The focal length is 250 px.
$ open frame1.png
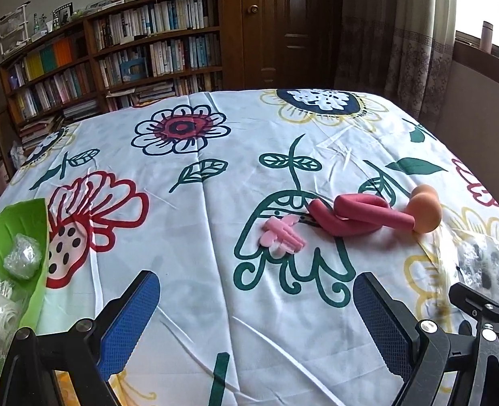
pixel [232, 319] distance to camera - 0.16 metres.
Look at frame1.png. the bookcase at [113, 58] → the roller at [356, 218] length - 1.61 metres.
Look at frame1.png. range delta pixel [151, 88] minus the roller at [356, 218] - 1.14 metres.
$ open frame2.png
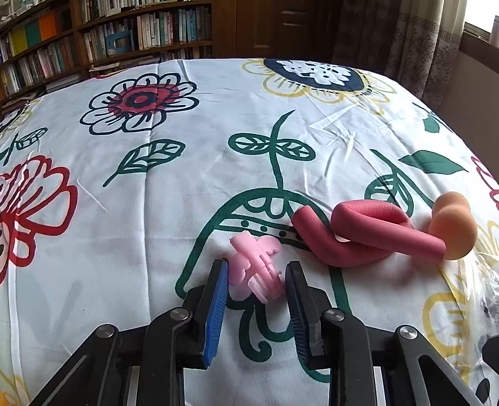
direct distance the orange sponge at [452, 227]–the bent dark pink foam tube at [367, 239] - 0.07 metres.
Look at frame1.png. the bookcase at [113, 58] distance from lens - 1.16 metres.
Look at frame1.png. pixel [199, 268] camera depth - 0.18 metres.
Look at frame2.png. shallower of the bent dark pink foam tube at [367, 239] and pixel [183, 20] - The bent dark pink foam tube at [367, 239].
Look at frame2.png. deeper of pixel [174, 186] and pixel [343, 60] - Pixel [343, 60].
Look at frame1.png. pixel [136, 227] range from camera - 0.21 metres.
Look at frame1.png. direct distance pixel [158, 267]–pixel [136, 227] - 0.05 metres.
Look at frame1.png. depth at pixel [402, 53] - 0.98 metres.
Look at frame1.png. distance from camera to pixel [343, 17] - 1.18 metres.
